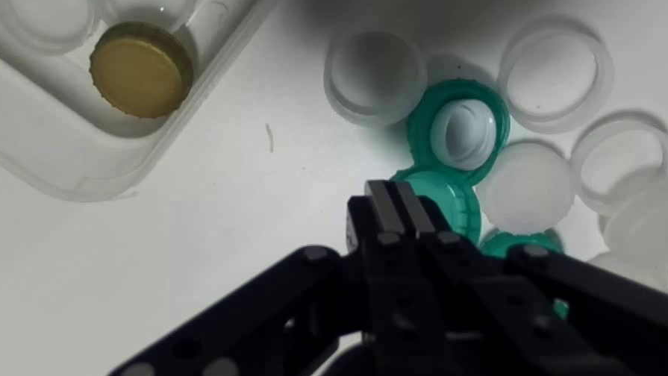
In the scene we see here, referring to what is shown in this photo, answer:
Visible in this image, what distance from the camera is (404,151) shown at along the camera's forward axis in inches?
8.84

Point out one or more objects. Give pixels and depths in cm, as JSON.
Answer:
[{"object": "gold cap", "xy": [140, 73], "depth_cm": 18.9}]

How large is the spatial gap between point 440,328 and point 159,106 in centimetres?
15.1

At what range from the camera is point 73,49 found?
0.202 meters

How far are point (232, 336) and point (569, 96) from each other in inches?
6.98

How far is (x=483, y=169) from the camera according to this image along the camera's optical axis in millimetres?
209

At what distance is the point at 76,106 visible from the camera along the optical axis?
0.698 ft

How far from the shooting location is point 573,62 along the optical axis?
208 millimetres

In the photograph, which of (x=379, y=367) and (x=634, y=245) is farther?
(x=634, y=245)

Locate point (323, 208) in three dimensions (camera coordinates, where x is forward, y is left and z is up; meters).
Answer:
(0.237, 0.005, -0.009)

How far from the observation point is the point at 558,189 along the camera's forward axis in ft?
0.736

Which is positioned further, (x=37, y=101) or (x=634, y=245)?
(x=634, y=245)

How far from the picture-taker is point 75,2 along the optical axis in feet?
0.626

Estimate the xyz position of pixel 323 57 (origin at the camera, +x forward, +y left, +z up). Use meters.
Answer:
(0.206, 0.004, 0.053)

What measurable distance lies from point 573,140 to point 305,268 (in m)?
0.154

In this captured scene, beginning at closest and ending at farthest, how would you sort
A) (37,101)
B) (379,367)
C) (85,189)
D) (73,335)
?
(379,367)
(85,189)
(37,101)
(73,335)

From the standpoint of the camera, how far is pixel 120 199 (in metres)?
0.234

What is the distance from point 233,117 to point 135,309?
120 mm
